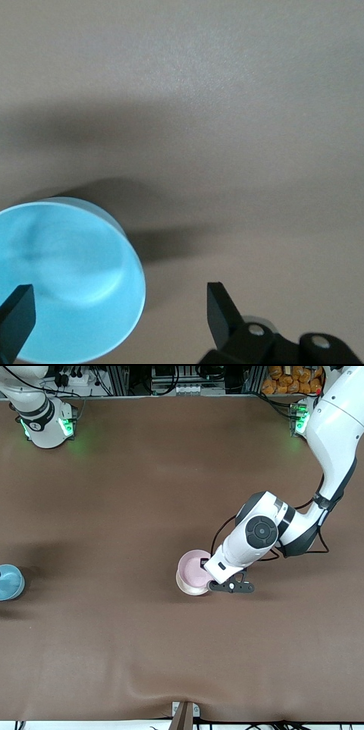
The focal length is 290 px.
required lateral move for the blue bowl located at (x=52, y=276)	left
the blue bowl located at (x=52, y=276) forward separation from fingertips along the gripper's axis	0.069m
